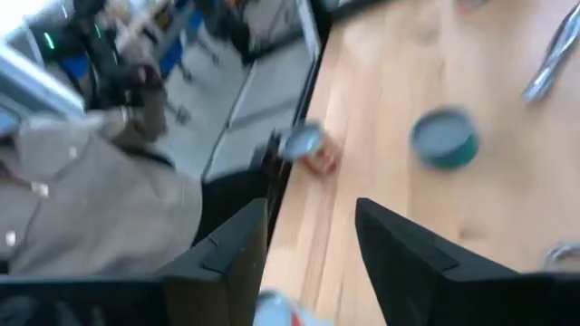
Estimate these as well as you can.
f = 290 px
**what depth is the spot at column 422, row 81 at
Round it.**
I'd say 42 centimeters.

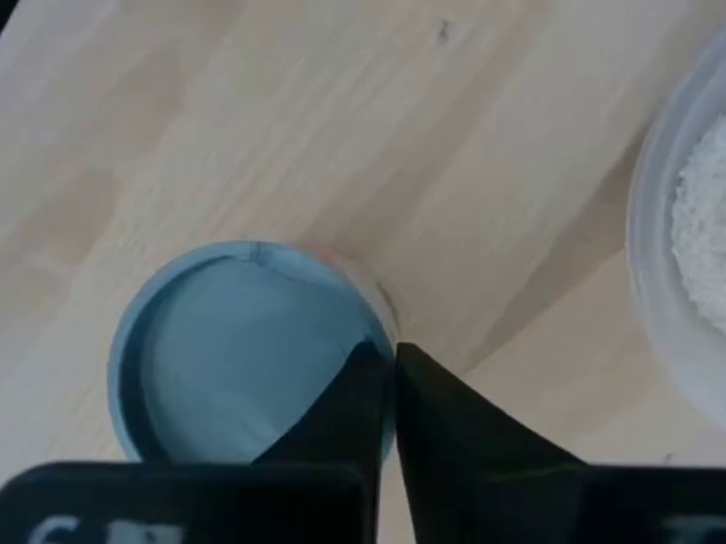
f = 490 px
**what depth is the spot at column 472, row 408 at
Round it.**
I'd say 7 centimeters.

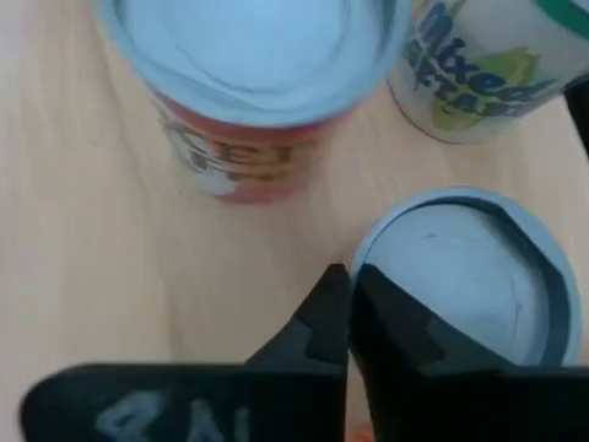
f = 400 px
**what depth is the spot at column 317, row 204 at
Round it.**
I'd say 16 centimeters.

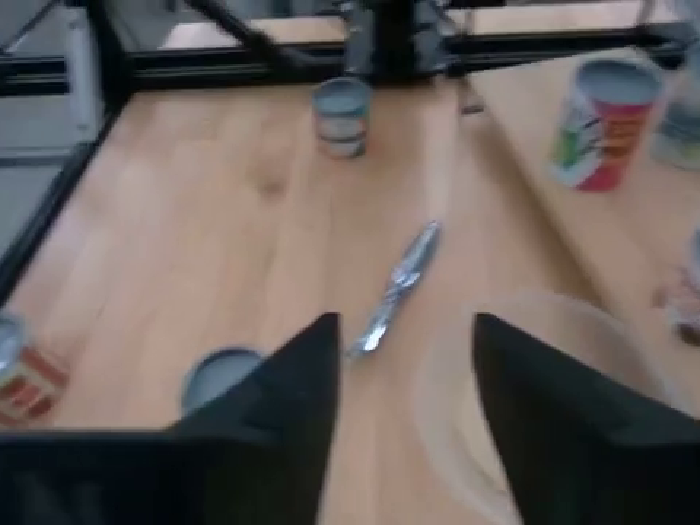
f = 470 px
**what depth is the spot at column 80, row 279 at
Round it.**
I'd say 44 centimeters.

